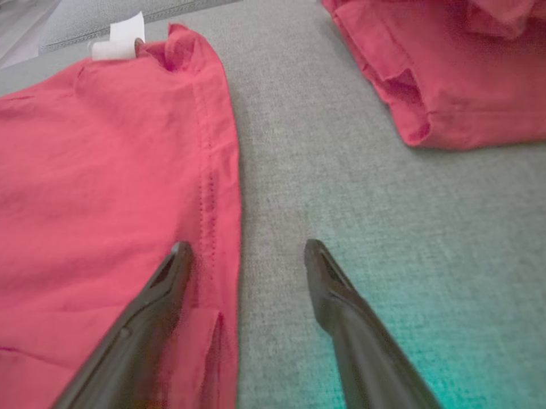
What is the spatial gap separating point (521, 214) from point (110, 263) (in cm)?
15.1

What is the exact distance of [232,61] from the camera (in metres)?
0.183

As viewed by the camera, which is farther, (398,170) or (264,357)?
(398,170)

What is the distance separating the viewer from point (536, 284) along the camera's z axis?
0.304ft

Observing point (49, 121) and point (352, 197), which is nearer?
point (352, 197)

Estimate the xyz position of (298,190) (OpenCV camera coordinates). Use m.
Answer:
(0.010, -0.006, 0.118)

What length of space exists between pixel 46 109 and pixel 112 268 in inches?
5.01

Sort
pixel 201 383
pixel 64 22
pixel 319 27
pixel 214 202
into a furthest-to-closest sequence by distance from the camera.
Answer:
pixel 64 22
pixel 319 27
pixel 214 202
pixel 201 383

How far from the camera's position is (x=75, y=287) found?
95 millimetres

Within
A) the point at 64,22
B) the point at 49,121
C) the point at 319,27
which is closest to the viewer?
the point at 49,121

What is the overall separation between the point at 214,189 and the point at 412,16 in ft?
0.419

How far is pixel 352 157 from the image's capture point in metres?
0.126

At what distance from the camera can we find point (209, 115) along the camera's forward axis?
0.426 feet

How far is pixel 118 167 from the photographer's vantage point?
126mm

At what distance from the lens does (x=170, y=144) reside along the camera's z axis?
0.123 meters

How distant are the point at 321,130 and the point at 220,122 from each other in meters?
0.047

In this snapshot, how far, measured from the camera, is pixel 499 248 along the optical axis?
3.93 inches

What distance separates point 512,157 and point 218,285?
0.417 ft

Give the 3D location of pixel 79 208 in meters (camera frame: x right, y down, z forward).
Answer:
(-0.085, 0.001, 0.115)

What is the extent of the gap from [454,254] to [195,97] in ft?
0.412

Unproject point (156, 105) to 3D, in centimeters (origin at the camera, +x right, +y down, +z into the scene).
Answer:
(-5.6, -4.7, 13.3)

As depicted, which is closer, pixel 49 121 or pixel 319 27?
pixel 49 121

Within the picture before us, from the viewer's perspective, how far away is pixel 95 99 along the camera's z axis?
6.00 inches
